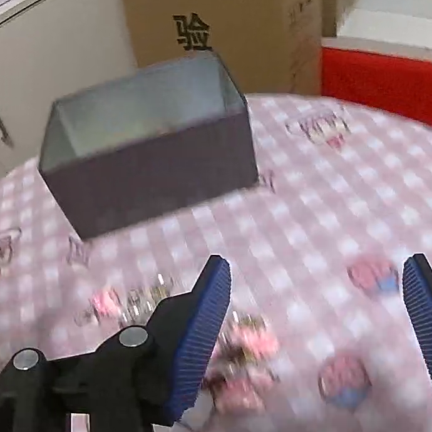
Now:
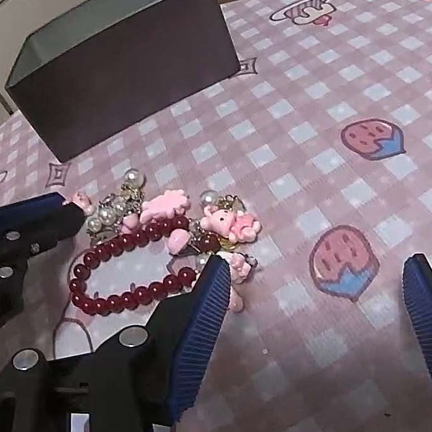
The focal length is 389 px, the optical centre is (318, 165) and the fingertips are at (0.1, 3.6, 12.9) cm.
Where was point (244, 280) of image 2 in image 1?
[266, 389]
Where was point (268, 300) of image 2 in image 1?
[285, 406]
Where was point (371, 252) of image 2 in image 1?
[366, 374]
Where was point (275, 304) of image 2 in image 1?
[290, 410]
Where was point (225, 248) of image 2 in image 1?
[250, 362]
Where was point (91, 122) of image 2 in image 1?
[114, 209]
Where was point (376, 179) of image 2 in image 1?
[374, 314]
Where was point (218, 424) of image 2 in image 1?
out of view
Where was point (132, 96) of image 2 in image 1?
[157, 193]
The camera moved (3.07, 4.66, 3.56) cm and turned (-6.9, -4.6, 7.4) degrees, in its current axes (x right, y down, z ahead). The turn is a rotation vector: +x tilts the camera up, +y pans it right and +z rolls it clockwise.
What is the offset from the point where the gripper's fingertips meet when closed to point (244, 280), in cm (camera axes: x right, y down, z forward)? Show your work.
Match in image 1: (266, 389)
Lens distortion: large, but it mostly cancels out here
Corrected for the turn = (266, 389) rotated by (6.9, 4.6, -7.4) degrees = (324, 332)
Parallax in x = 324 - 244 = 80 px
Pixels from centre = 324 - 318 = 6 px
Depth = (focal length * move right - pixels from centre * move ahead) / parallax = (389 * 3.07 - 6 * 3.56) / 80 = (1194.23 - 21.36) / 80 = 1172.87 / 80 = 14.7 cm
Right of the camera ~ -2.9 cm
Down from the camera ~ 4.5 cm
From the fingertips = (right, down, depth) - fingertips = (-2.9, 4.5, 14.7) - (0.1, 3.6, 12.9) = (-3.0, 0.9, 1.8) cm
Between the fingers? maybe
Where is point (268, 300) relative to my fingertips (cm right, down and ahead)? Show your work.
Match in image 1: (285, 406)
Lens distortion: large, but it mostly cancels out here
Corrected for the turn = (285, 406) rotated by (6.9, 4.6, -7.4) degrees = (344, 346)
Parallax in x = 344 - 268 = 76 px
Pixels from centre = 344 - 318 = 26 px
Depth = (focal length * move right - pixels from centre * move ahead) / parallax = (389 * 3.07 - 26 * 3.56) / 76 = (1194.23 - 92.56) / 76 = 1101.67 / 76 = 14.5 cm
Right of the camera ~ -2.0 cm
Down from the camera ~ 5.3 cm
From the fingertips = (right, down, depth) - fingertips = (-2.0, 5.3, 14.5) - (0.1, 3.6, 12.9) = (-2.1, 1.7, 1.6) cm
Between the fingers? no
